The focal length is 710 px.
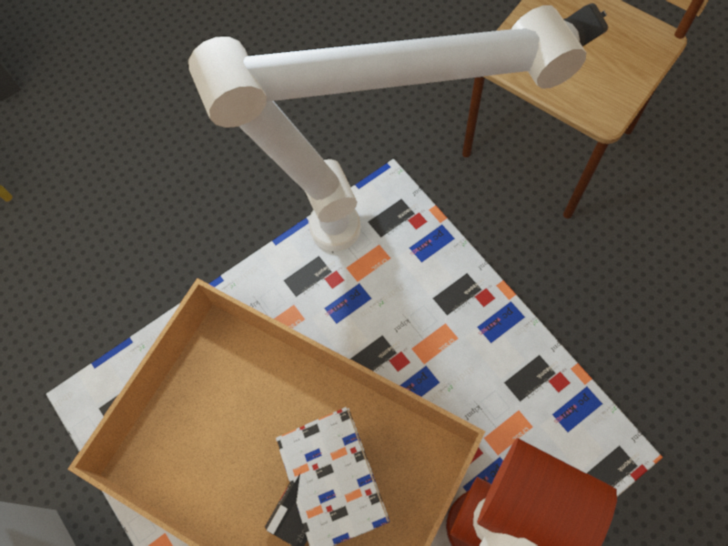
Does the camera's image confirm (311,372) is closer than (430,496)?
No

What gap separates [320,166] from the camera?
1229mm

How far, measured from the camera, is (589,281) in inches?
84.54

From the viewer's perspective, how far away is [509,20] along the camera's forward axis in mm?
1956

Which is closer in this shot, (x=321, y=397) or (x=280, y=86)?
(x=280, y=86)

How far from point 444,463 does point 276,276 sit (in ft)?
1.653

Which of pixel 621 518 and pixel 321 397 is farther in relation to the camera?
pixel 621 518

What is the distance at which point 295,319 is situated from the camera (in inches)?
56.56

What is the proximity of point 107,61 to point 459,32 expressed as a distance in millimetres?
1252

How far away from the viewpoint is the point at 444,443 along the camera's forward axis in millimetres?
1330

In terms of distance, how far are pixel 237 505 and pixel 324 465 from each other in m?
0.200

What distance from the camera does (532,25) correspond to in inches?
41.05

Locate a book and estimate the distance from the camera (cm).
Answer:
[332, 480], 121.9 cm

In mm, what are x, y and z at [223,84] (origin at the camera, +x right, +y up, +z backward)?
(-183, 246, -928)

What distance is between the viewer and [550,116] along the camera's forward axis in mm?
2374

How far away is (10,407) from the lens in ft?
6.800

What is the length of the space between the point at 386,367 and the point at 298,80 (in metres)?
0.629

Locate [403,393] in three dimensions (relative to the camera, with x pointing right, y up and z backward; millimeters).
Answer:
(70, -212, -1255)
